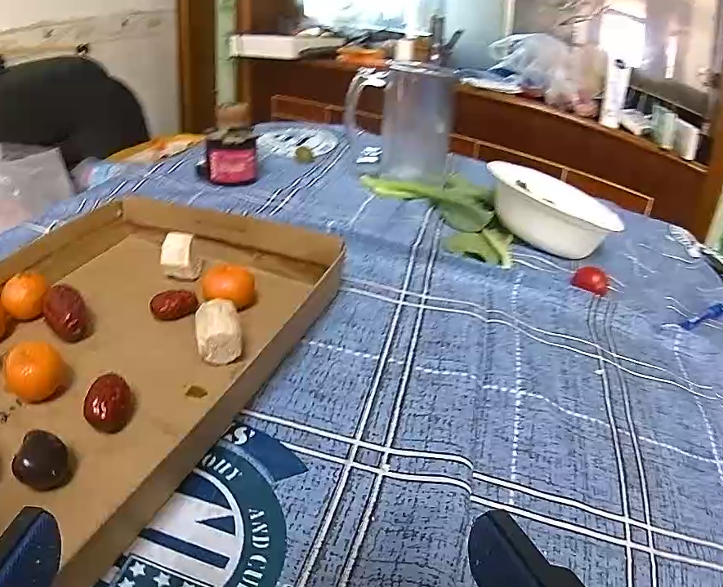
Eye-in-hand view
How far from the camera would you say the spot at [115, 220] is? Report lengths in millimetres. Approx. 383mm.
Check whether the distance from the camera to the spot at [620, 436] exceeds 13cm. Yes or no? Yes.
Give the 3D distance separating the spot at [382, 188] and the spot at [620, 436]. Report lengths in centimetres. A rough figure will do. Approx. 37cm.
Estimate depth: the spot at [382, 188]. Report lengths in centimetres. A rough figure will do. Approx. 55cm.
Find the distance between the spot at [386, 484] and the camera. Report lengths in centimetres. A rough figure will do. Approx. 22cm.
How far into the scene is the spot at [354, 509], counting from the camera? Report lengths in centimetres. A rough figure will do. Approx. 20cm.
